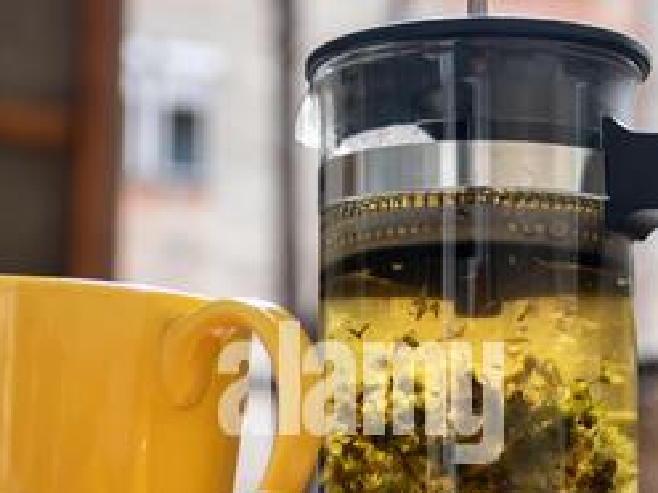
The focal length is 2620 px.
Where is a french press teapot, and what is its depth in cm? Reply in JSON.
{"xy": [534, 335], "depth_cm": 63.9}
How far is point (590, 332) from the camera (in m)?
0.65
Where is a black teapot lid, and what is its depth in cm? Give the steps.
Position in the image: (484, 33)
Edges: (309, 56), (643, 46)
Apparent size = √((643 - 309)² + (56 - 46)²) = 334 px
Actual size ≈ 8.1 cm
Depth = focal length · actual size / apparent size = 2620 · 8.1 / 334 = 63.5 cm
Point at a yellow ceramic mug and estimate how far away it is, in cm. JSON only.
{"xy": [35, 483], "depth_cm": 63.1}
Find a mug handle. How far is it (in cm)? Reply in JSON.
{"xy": [187, 393], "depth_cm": 64.6}
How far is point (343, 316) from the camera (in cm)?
65.6
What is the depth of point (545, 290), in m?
0.64
